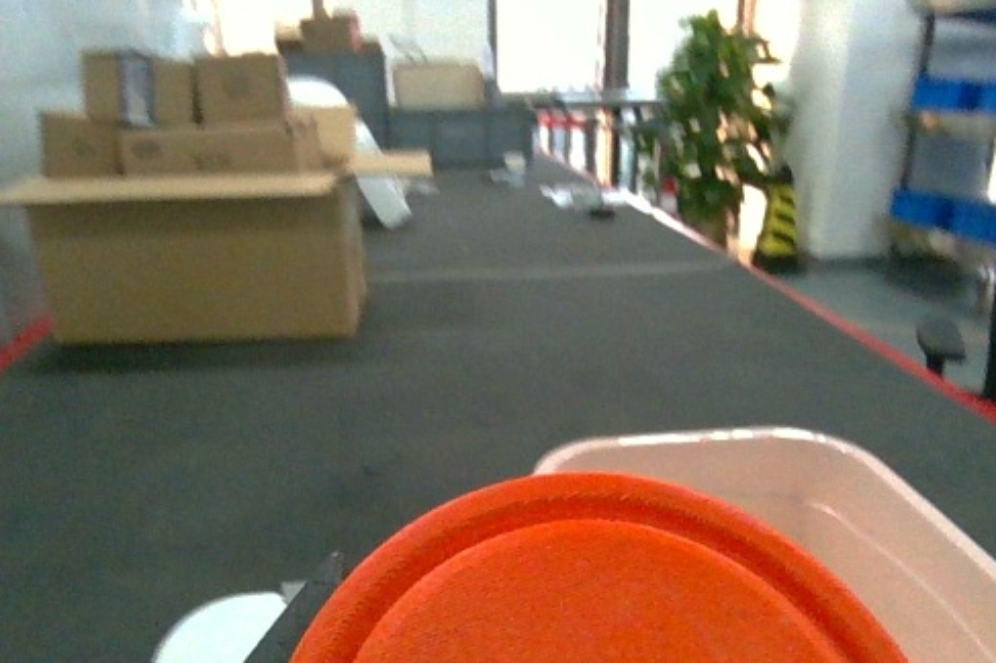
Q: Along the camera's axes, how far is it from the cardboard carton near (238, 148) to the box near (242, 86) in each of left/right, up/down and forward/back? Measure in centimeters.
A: 1.5 right, 7.7 up and 3.4 back
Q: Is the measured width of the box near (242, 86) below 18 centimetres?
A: Yes.
